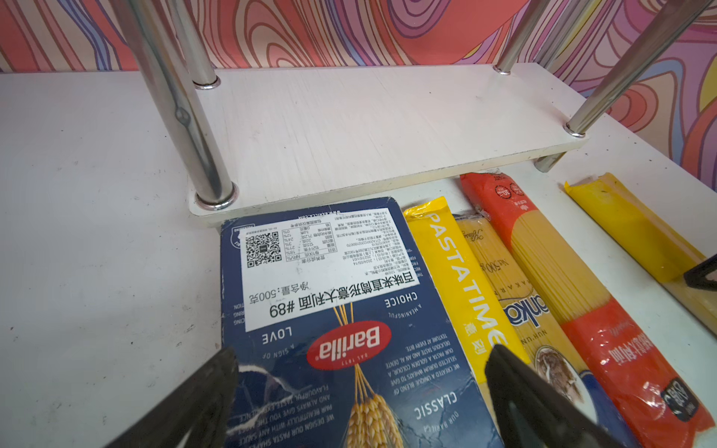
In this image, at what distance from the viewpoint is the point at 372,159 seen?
257 mm

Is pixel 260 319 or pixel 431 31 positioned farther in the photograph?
pixel 431 31

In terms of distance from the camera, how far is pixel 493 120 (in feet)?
1.122

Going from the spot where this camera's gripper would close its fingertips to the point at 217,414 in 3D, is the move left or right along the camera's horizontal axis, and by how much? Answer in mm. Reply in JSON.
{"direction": "left", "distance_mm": 49}

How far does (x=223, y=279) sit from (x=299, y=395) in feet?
0.262

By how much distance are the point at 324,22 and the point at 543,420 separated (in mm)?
578

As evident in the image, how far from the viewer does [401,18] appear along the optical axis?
20.24 inches

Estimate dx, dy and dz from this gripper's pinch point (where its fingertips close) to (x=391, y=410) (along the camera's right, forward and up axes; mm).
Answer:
(17, 42, -48)

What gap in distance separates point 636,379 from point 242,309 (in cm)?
32.2

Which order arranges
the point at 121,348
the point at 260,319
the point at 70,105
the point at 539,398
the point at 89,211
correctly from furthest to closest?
the point at 70,105 → the point at 89,211 → the point at 121,348 → the point at 260,319 → the point at 539,398

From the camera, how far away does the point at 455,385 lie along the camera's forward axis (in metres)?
0.150

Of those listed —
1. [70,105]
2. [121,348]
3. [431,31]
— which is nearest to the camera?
[121,348]

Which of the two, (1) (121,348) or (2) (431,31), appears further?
(2) (431,31)

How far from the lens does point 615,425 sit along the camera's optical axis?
0.656 feet

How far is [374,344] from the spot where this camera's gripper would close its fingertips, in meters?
0.061

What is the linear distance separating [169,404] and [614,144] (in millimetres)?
744

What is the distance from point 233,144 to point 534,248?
0.332 m

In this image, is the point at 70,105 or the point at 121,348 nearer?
the point at 121,348

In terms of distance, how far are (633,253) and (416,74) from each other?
0.375m

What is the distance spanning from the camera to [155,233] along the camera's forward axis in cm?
24.6

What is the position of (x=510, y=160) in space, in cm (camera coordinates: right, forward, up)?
(18.6, 31.1, 6.9)

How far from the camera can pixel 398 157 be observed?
0.266 m

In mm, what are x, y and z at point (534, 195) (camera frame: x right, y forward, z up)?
(262, 377, 34)

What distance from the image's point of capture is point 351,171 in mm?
242

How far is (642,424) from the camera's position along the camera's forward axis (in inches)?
7.89

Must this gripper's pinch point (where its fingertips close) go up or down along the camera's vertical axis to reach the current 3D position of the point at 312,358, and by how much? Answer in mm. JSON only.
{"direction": "down", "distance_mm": 24}

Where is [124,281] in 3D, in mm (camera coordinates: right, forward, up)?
(-205, 217, -50)
